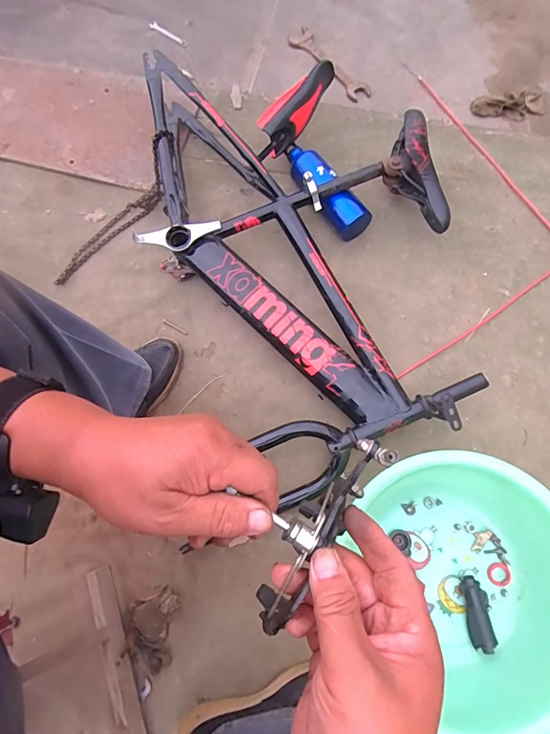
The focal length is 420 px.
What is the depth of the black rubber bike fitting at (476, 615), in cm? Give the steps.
Edges: (467, 575), (487, 655)
Physical size ≈ 12.8 cm
Size in the image = √((487 − 467)² + (655 − 575)²) = 82 px
Distance from the camera = focal length × physical size ÷ size in the image = 420 × 12.8 ÷ 82 = 65.6 cm
